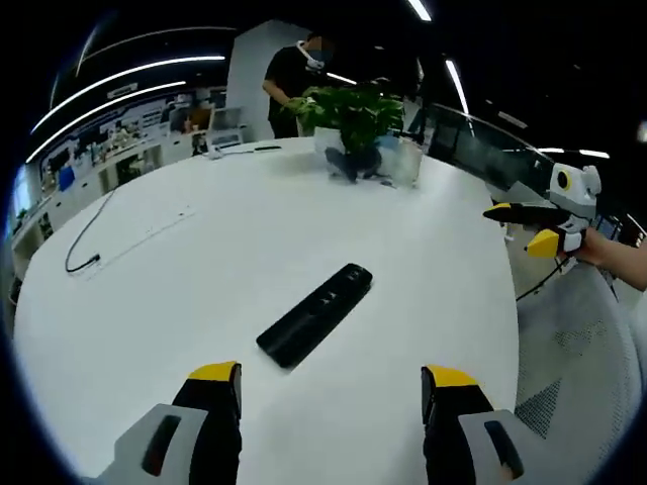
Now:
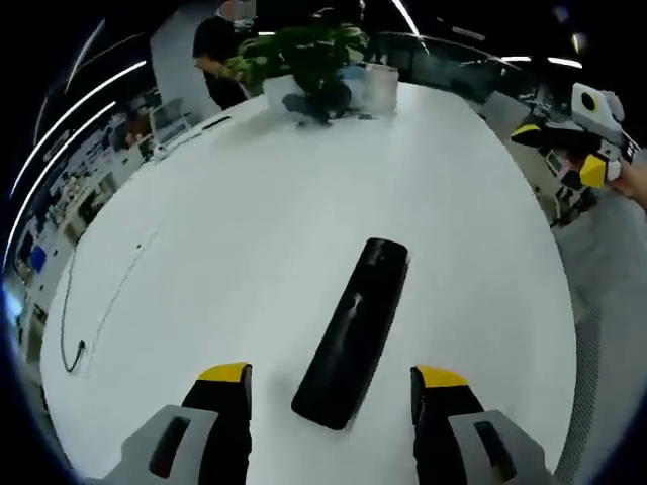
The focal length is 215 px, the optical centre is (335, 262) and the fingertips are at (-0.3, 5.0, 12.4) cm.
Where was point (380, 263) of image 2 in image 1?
[355, 279]
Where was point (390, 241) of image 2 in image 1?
[363, 267]
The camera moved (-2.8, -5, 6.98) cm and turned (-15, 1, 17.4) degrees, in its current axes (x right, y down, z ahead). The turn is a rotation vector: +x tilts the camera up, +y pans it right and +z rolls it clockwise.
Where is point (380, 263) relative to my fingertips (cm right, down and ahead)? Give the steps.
In image 1: (355, 279)
Lens distortion: small
Corrected for the turn = (355, 279) rotated by (15, -1, -17.4) degrees = (347, 217)
Parallax in y = 217 − 263 = -46 px
Pixels from centre = 217 − 262 = -45 px
Depth = (focal length × move down − pixels from centre × move ahead) ÷ parallax = (215 × (-5) − (-45) × 6.98) ÷ (-46) = (-1075 − (-314.1)) ÷ (-46) = -760.9 ÷ (-46) = 16.5 cm
Right of the camera = (x − centre x) × depth ÷ focal length = (380 − 335) × 16.5 ÷ 215 = 3.5 cm
Down from the camera = (y − centre y) × depth ÷ focal length = (263 − 262) × 16.5 ÷ 215 = 0.1 cm
Offset = (right, down, depth) − fingertips = (3.5, 0.1, 16.5) − (-0.3, 5.0, 12.4) = (3.8, -4.9, 4.1) cm
Between the fingers? no
